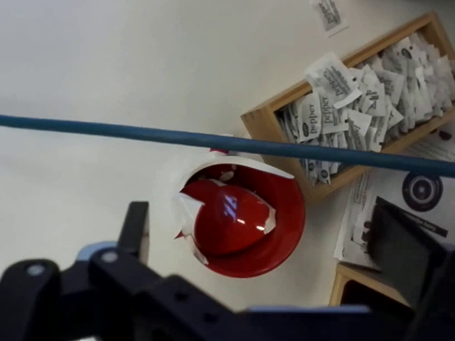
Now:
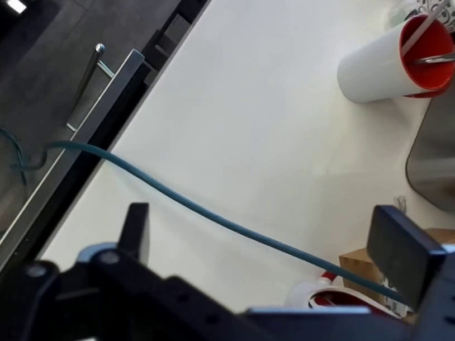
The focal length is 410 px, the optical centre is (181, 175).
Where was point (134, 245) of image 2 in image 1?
on the gripper
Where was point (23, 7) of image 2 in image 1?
out of view
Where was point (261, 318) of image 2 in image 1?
on the gripper
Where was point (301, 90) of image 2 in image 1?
out of view
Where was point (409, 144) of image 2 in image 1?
out of view
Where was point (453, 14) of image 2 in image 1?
out of view
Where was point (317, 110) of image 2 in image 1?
out of view
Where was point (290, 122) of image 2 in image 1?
out of view
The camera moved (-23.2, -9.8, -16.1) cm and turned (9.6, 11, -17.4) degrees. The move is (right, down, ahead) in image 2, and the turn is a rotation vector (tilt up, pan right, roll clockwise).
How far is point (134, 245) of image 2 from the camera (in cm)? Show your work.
Match in image 1: it moves with the camera, so can't triangulate
Estimated depth ~ 12.6 cm
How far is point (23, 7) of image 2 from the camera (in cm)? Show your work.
Match in image 1: out of view, so can't triangulate
Estimated depth ~ 118.0 cm
